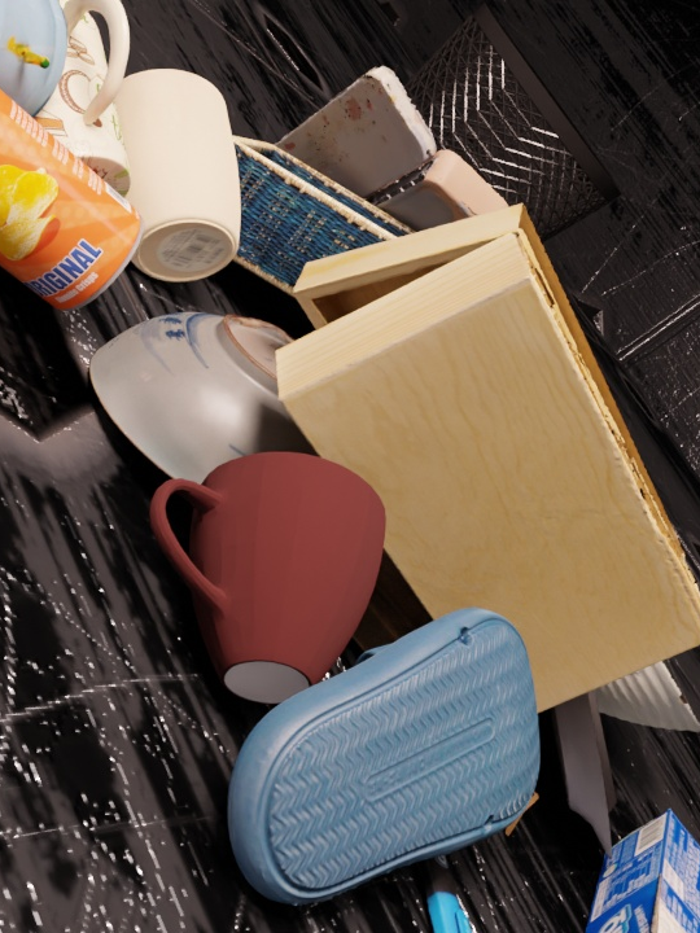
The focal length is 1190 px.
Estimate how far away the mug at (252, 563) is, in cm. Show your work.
Edge pixels: (266, 452), (266, 704)
Actual span ~ 10.8 cm
Span in pixels = 704 - 452 = 252 px
Distance = focal length * actual span / span in pixels = 1190 * 10.8 / 252 = 51.0 cm
